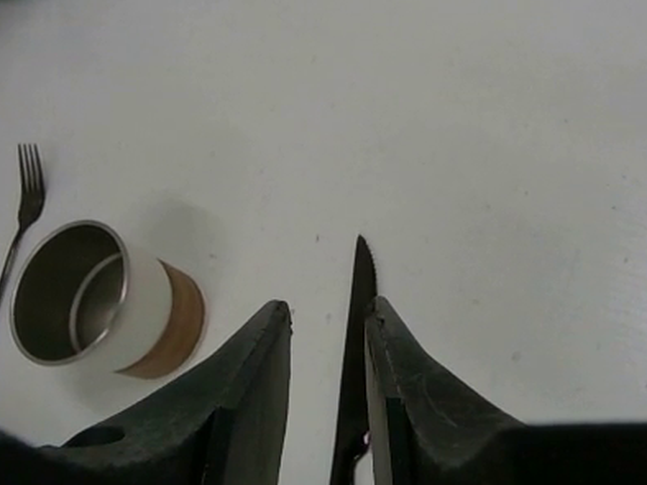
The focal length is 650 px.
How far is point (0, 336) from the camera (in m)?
0.455
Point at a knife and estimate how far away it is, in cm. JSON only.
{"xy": [352, 421], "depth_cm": 33.7}
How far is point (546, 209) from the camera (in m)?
0.339
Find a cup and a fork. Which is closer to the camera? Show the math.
Cup: at (92, 277), depth ≈ 37.6 cm
Fork: at (30, 206), depth ≈ 48.6 cm
Compare the depths: 37.6 < 48.6
Closer: cup
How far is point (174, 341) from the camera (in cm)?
36.9
